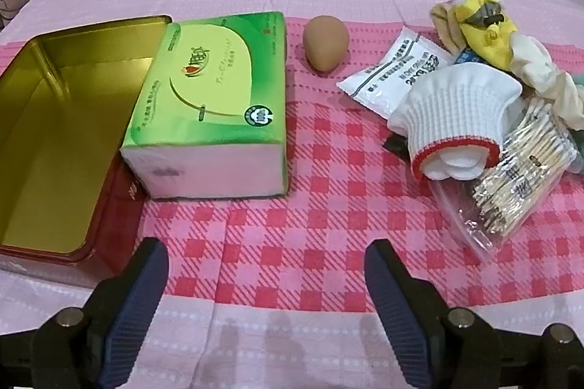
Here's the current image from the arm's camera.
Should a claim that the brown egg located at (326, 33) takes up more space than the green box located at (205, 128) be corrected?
Yes.
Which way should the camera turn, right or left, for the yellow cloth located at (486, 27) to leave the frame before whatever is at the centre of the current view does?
Left.
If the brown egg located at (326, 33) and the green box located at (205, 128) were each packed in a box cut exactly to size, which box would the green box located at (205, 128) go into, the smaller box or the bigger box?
The bigger box.
